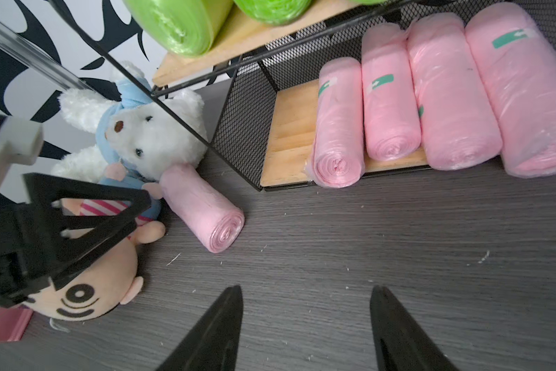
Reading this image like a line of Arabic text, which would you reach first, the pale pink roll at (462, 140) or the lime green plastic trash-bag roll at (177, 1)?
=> the pale pink roll
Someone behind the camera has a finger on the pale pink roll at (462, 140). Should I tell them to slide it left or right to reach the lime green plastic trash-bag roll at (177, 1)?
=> left
